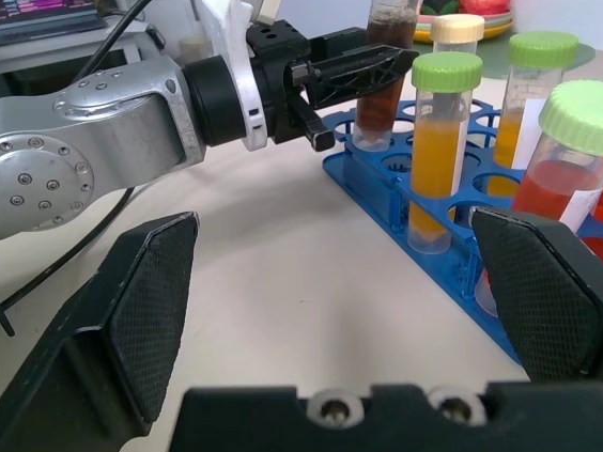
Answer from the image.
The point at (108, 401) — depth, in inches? 2.5 inches.
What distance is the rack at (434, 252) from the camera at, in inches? 10.0 inches.
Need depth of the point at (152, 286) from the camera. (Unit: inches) 2.9 inches.
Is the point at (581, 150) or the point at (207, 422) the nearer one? The point at (207, 422).
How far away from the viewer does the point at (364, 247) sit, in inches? 10.9 inches.
